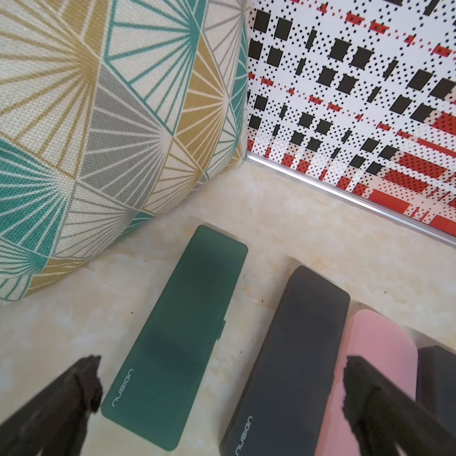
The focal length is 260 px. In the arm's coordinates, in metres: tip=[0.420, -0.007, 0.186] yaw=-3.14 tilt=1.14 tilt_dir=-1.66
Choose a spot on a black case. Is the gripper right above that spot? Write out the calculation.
Black case: at (274, 426)
Where the gripper would land: (183, 408)
Offset right in the picture ≈ 0.077 m
Offset up in the picture ≈ -0.012 m
Picture right, in the arm's axes = (cos(yaw), sin(yaw)) = (cos(-3.14), sin(-3.14)) = (-1.000, -0.002)
Picture up, in the arm's axes = (-sin(yaw), cos(yaw)) = (0.002, -1.000)
Move = offset right × picture right + offset up × picture up = 0.077 × (-1.000, -0.002) + (-0.012) × (0.002, -1.000) = (-0.077, 0.012) m
Goal = tip + move = (0.420, -0.007) + (-0.077, 0.012) = (0.343, 0.005) m
Length of the move = √((-0.077)² + 0.012²) = 0.078 m
Lined up (within 0.02 m)? 0.078 ≥ 0.02, so no
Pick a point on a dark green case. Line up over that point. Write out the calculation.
Dark green case: at (150, 398)
Where the gripper would land: (183, 408)
Offset right in the picture ≈ -0.028 m
Offset up in the picture ≈ 0.006 m
Picture right, in the arm's axes = (cos(yaw), sin(yaw)) = (cos(-3.14), sin(-3.14)) = (-1.000, -0.002)
Picture up, in the arm's axes = (-sin(yaw), cos(yaw)) = (0.002, -1.000)
Move = offset right × picture right + offset up × picture up = -0.028 × (-1.000, -0.002) + 0.006 × (0.002, -1.000) = (0.028, -0.006) m
Goal = tip + move = (0.420, -0.007) + (0.028, -0.006) = (0.448, -0.013) m
Length of the move = √(0.028² + (-0.006)²) = 0.029 m
Lined up to begin with (within 0.02 m)? 0.029 ≥ 0.02, so no
